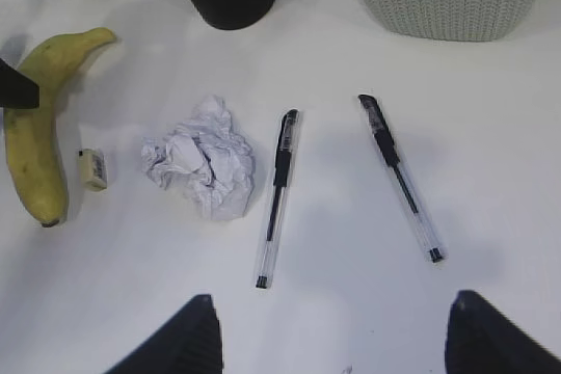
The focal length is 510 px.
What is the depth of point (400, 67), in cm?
43.1
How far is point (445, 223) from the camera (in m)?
0.38
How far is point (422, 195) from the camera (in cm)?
39.0
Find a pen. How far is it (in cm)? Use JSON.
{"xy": [426, 235], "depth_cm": 37.9}
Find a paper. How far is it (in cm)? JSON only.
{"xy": [202, 158], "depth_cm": 39.3}
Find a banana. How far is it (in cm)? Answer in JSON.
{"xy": [54, 61], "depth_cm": 47.7}
